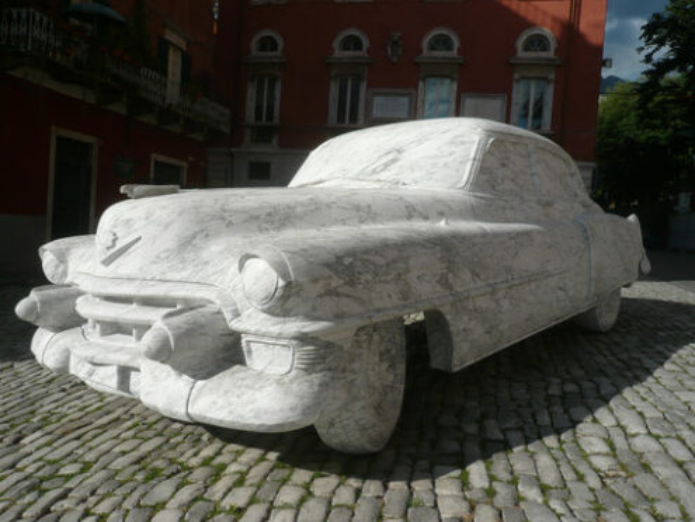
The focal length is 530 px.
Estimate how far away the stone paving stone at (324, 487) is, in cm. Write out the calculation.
Opposite edges: (310, 488), (338, 483)
Physical size ≈ 11.9 cm
Size in the image = √((338 - 310)² + (488 - 483)²) = 28 px
Distance = focal length · physical size / size in the image = 530 · 11.9 / 28 = 225.2 cm
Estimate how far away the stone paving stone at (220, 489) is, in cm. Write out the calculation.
Opposite edges: (236, 474), (210, 500)
Physical size ≈ 15.0 cm
Size in the image = √((236 - 210)² + (500 - 474)²) = 37 px
Distance = focal length · physical size / size in the image = 530 · 15.0 / 37 = 214.9 cm
